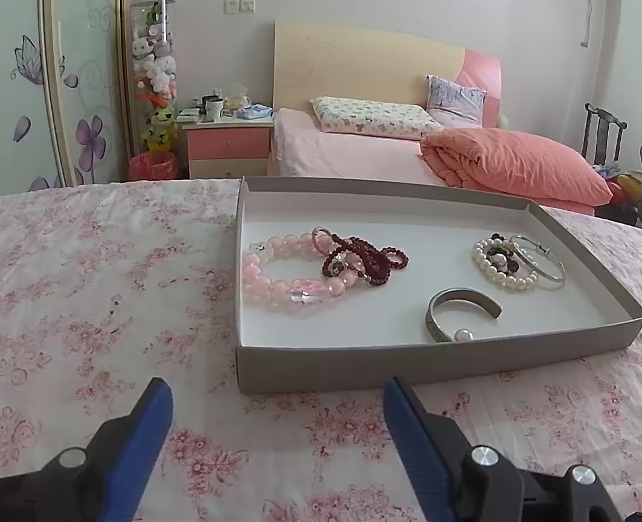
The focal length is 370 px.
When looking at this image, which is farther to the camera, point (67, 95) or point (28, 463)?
point (67, 95)

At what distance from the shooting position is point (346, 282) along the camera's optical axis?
0.254 metres

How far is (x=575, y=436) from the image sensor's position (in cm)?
16.7

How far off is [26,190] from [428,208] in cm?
129.7

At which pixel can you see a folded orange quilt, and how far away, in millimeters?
(515, 166), 1127 millimeters

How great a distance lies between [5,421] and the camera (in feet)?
0.427

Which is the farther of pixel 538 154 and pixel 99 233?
pixel 538 154

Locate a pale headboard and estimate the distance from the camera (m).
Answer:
(365, 60), 1.957 m

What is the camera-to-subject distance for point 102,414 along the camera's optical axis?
0.152 m

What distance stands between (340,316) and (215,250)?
0.384 ft

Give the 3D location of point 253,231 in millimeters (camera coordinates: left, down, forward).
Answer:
(56, -25, 307)

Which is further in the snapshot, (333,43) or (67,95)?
(333,43)

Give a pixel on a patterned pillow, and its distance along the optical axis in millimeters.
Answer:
[371, 117], 1763 millimeters

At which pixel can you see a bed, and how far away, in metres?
(340, 156), 1.470 metres

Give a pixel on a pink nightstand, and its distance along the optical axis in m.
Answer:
[227, 145], 1.839 m

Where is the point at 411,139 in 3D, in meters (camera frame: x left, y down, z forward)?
(-0.471, -0.620, 1.796)

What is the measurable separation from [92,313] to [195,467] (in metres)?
0.132

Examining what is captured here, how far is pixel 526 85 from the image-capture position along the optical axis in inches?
87.54

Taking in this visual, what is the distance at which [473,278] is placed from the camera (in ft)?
0.951

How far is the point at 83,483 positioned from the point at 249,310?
17.0 centimetres

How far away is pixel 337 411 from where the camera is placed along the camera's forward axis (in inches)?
6.92

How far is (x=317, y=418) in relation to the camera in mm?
171
